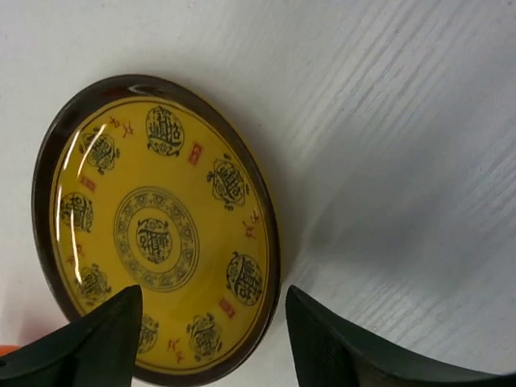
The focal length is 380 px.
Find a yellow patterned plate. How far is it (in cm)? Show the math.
Location: (150, 197)
Edges: (105, 79), (206, 382)
Span in the image = √((206 − 105)² + (382 − 79)²) = 319 px
Physical span ≈ 15.3 cm
Distance = focal length × physical span / span in the image = 380 × 15.3 / 319 = 18.2 cm
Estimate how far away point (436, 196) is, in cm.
13.1
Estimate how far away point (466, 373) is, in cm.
7.1
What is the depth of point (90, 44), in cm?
18.4
